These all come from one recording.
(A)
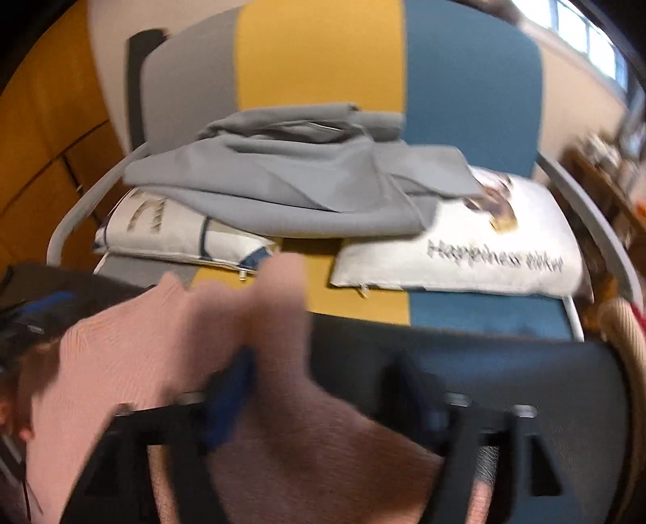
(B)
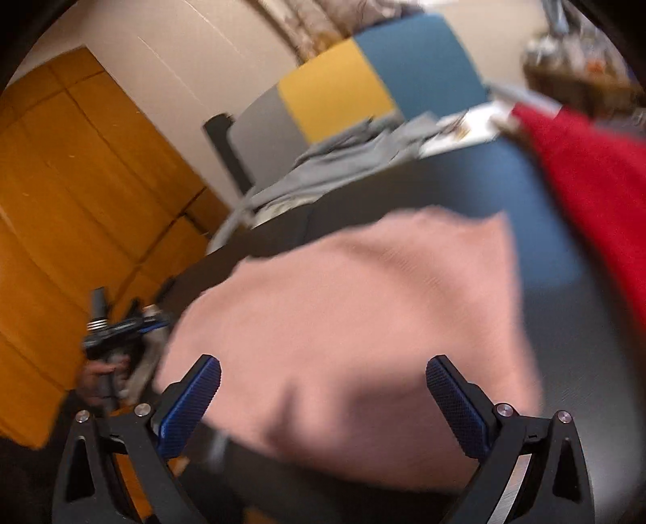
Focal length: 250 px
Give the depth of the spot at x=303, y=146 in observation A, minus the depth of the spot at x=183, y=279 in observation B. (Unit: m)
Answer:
-0.386 metres.
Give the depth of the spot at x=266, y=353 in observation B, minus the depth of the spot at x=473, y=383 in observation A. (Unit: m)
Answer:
0.138 metres.
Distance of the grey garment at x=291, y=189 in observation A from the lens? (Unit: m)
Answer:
0.352 metres.
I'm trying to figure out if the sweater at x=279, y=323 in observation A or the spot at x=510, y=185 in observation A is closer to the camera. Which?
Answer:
The sweater at x=279, y=323 in observation A.
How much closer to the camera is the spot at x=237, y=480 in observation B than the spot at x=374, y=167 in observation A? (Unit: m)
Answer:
0.177 metres.
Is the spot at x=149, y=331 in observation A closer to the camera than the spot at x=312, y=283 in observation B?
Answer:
Yes.
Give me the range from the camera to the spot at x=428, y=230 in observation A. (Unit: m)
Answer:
0.324 metres.
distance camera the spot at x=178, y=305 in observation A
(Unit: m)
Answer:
0.144 metres.
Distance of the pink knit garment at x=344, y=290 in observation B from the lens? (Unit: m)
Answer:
0.250 metres.
